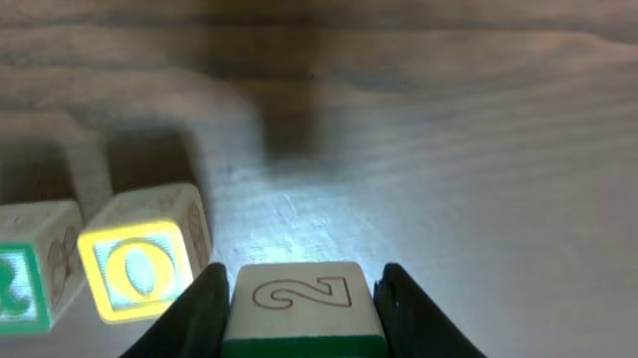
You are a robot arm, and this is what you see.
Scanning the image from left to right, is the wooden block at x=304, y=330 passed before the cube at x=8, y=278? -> No.
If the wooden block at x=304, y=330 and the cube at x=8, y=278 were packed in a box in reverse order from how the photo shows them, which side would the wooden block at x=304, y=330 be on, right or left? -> Left.
